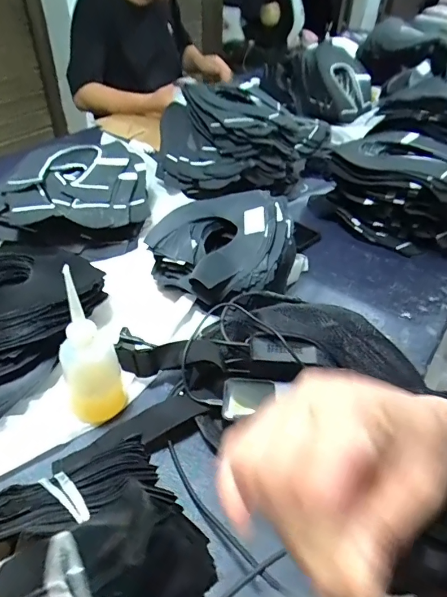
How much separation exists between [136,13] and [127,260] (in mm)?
1098

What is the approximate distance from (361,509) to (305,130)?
1.237 meters

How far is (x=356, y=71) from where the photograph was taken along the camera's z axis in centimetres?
134.2

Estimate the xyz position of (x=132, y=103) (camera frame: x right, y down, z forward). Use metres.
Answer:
(-0.269, -0.580, 1.262)

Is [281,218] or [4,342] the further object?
[281,218]

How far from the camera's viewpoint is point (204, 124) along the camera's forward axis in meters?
0.879

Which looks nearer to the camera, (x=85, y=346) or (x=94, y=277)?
(x=85, y=346)

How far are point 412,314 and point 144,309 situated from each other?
1.350ft

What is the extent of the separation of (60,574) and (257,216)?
20.09 inches

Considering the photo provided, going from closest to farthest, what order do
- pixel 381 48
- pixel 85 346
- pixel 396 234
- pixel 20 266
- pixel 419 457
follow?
pixel 419 457, pixel 85 346, pixel 20 266, pixel 396 234, pixel 381 48

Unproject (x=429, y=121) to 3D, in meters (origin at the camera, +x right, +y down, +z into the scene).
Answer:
(0.400, -0.344, 0.825)

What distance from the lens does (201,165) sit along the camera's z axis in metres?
0.852

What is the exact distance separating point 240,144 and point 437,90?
41.0 centimetres

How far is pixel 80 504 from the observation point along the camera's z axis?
1.191 ft

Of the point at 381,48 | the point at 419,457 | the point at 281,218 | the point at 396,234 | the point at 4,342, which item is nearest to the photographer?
the point at 419,457

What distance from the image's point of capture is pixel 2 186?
28.94 inches

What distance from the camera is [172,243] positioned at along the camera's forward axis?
61.1cm

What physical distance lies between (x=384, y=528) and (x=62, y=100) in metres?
2.540

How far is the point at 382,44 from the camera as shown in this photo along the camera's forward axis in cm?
129.2

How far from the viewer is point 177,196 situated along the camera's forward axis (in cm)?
90.8

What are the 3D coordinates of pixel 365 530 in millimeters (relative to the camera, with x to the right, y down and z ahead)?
(46, 76, 139)

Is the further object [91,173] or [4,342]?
[91,173]

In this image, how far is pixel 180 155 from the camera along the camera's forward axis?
886 mm
